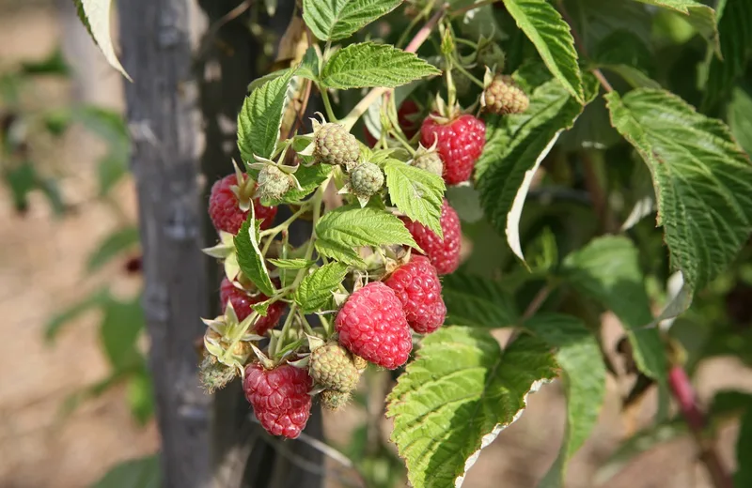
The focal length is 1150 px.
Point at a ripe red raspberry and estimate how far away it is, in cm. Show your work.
Pixel: (375, 326)
Endpoints: (356, 291), (397, 367)
Size in the image = √((397 - 356)² + (367 - 291)²) = 86 px
Real size ≈ 2.1 cm
Depth = focal length × real size / size in the image = 1150 × 2.1 / 86 = 28.1 cm
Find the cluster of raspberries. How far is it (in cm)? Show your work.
Pixel: (369, 304)
Endpoints: (265, 428), (462, 115)
Size in the image = √((462 - 265)² + (428 - 115)²) = 370 px
Real size ≈ 9.5 cm
Depth = focal length × real size / size in the image = 1150 × 9.5 / 370 = 29.5 cm
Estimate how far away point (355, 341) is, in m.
0.28
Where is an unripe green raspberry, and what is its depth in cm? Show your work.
Pixel: (334, 368)
Endpoints: (314, 349), (354, 387)
Size in the image = √((354 - 314)² + (387 - 349)²) = 55 px
Real size ≈ 1.4 cm
Depth = focal length × real size / size in the image = 1150 × 1.4 / 55 = 29.3 cm
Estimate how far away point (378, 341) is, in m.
0.28
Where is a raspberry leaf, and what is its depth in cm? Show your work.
Pixel: (523, 153)
Endpoints: (491, 222), (556, 82)
Size in the image = √((556 - 491)² + (222 - 82)²) = 154 px
Real size ≈ 4.5 cm
Depth = focal length × real size / size in the image = 1150 × 4.5 / 154 = 33.6 cm
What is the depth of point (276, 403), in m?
0.29
